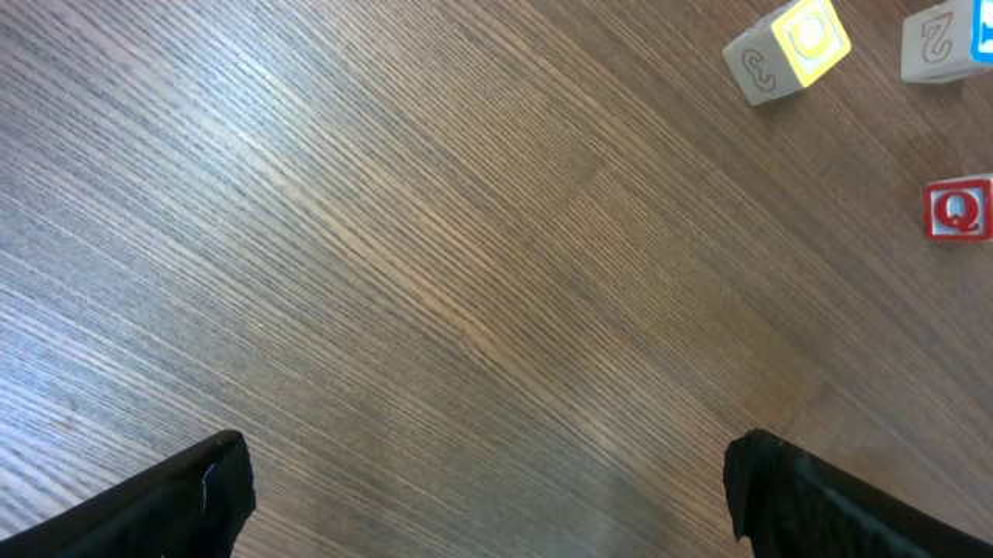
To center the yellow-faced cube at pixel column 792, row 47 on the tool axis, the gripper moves one hundred nineteen millimetres right and sixty-eight millimetres up.
